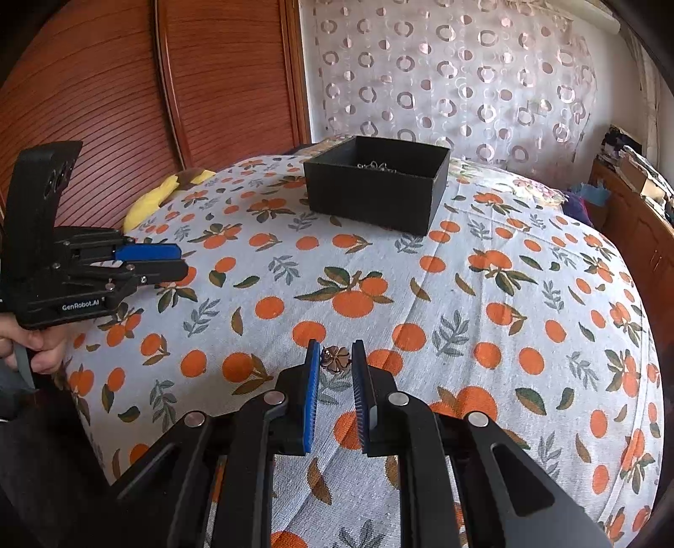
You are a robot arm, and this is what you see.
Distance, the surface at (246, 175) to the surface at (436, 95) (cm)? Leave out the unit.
188.0
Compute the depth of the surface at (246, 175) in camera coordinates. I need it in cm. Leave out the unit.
38.9
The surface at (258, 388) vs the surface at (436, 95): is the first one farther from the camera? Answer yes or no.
no
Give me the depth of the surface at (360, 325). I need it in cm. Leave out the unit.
16.2
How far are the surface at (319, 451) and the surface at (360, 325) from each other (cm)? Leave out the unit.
8.1
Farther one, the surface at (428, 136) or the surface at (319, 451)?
surface at (428, 136)
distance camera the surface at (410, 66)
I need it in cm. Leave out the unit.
138.7
